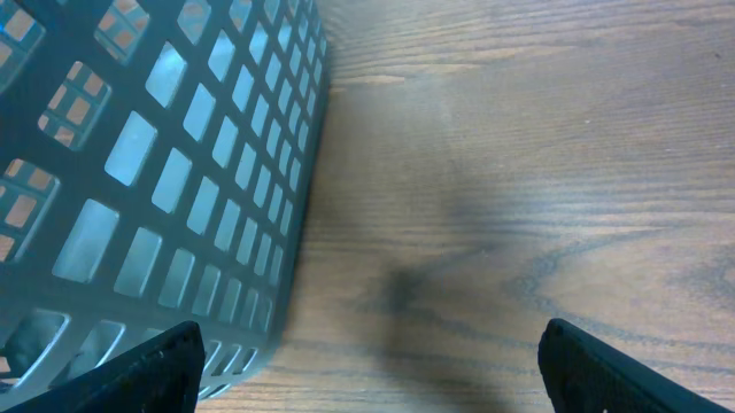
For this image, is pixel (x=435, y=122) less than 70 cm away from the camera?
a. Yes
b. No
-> a
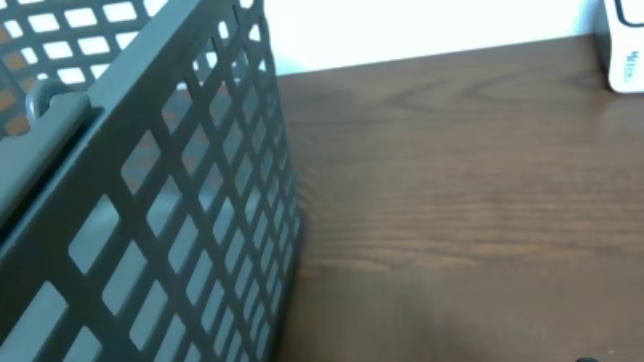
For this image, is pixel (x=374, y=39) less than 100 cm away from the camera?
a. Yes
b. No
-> a
